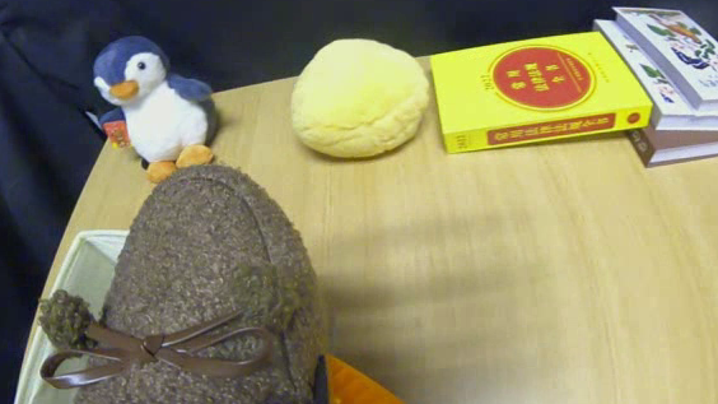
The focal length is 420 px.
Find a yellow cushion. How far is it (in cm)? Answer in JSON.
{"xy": [359, 96], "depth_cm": 45.0}
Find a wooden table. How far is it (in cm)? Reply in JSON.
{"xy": [562, 278], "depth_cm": 35.4}
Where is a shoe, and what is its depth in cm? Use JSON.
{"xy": [200, 309], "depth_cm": 12.7}
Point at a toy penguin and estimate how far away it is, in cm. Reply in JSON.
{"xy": [154, 106], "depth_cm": 53.6}
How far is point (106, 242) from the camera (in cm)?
33.2
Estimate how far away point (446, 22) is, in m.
0.619
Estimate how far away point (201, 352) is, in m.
0.115
